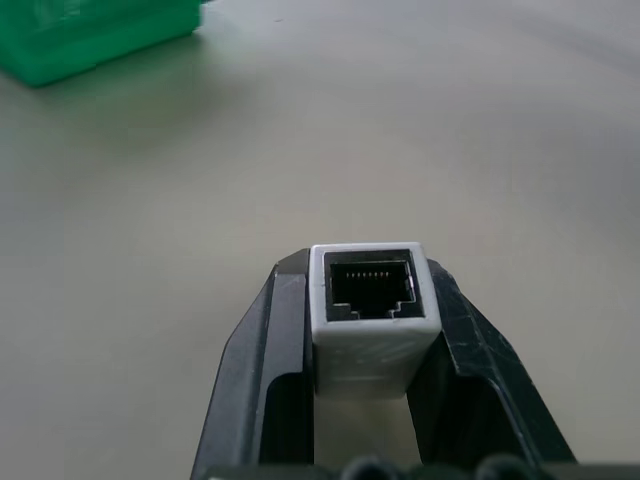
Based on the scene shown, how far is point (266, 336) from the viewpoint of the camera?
0.065 metres

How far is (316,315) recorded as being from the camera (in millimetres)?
66

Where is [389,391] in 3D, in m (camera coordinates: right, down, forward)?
(0.014, 0.030, 0.079)

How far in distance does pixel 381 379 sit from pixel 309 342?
0.019 meters

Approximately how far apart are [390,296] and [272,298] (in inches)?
0.92

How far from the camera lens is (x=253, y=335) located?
6.5cm

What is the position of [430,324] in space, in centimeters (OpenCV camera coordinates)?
(1.8, 1.4, 6.5)

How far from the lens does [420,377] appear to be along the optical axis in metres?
0.073

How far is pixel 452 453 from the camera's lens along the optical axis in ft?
0.216

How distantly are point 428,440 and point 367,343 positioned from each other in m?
0.021

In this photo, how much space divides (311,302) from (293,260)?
16 millimetres

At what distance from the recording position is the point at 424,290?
69mm

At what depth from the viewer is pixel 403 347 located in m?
0.068

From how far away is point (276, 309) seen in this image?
70 mm

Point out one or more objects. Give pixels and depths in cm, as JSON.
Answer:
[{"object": "white coupler", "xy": [372, 322], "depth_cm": 6.5}]
